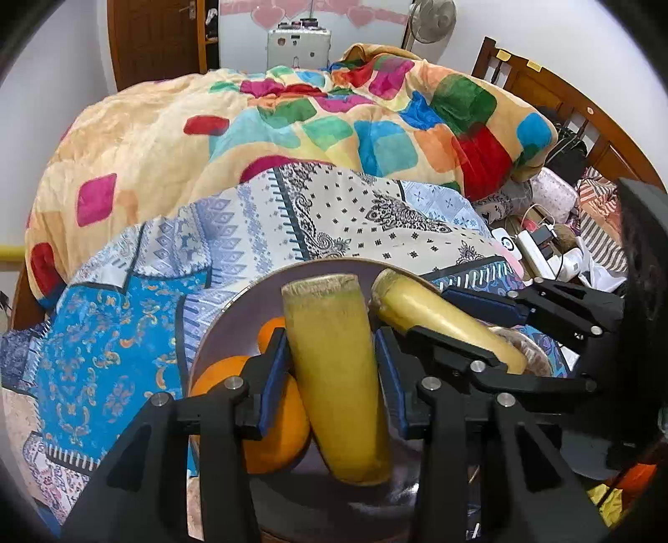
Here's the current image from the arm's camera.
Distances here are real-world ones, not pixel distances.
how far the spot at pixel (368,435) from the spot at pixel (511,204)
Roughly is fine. ~661 millimetres
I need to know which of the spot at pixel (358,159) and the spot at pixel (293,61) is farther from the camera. the spot at pixel (293,61)
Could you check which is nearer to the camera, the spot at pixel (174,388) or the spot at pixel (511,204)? the spot at pixel (174,388)
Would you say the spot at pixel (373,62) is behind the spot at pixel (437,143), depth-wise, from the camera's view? yes
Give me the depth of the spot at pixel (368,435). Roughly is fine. ~95 millimetres
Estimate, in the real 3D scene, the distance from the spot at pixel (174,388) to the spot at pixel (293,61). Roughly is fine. ~1587 millimetres
